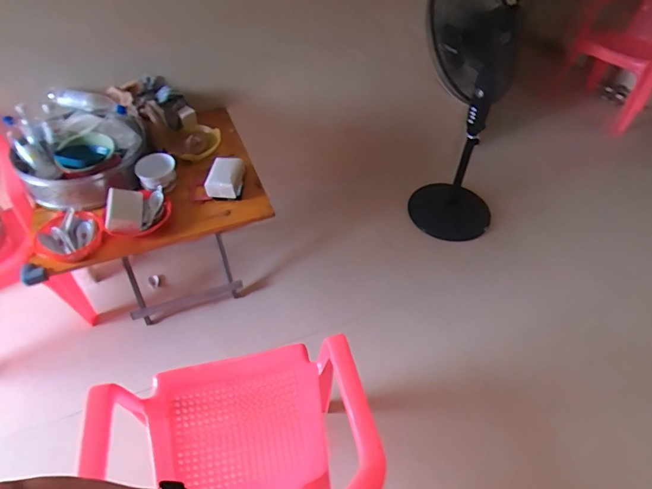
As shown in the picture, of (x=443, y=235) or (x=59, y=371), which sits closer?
(x=59, y=371)

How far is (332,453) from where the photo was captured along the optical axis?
4.561 feet

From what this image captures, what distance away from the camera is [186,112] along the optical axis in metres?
1.589

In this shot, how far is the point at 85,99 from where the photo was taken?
139.6cm

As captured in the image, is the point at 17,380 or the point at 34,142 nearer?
the point at 34,142

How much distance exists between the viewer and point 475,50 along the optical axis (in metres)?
1.512

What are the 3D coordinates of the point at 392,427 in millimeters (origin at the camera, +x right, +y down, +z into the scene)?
(231, 632, 1465)

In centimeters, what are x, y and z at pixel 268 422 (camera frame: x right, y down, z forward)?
(-14.6, 44.8, 106.9)

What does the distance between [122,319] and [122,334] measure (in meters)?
0.058

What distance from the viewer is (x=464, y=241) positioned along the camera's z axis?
2.033 metres

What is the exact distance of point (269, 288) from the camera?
179.8 centimetres

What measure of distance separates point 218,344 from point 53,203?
0.776 meters

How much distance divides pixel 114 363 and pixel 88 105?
3.079 ft

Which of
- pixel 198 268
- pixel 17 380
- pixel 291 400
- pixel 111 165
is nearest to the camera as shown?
pixel 291 400

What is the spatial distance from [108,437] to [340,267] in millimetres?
1129

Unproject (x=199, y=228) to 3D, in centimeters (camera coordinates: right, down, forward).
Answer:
(-37.8, -4.7, 127.0)

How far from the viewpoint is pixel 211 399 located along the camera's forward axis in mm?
1074

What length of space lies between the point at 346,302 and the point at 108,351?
94.1 cm

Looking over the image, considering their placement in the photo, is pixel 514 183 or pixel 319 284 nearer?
pixel 319 284

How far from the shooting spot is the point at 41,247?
1.123 metres

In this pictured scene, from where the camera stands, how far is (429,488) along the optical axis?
4.411 ft

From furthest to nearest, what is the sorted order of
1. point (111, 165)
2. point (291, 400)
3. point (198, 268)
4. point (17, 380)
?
point (198, 268), point (17, 380), point (111, 165), point (291, 400)

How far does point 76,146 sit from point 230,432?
990 mm
